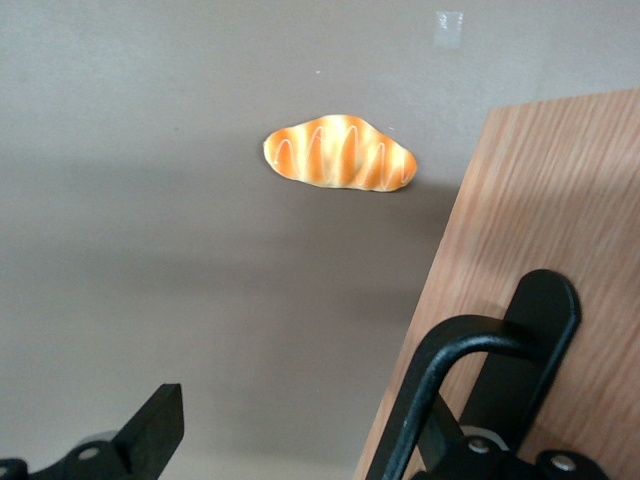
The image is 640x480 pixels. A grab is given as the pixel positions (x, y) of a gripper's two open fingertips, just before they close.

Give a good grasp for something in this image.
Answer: [[337, 198], [345, 102]]

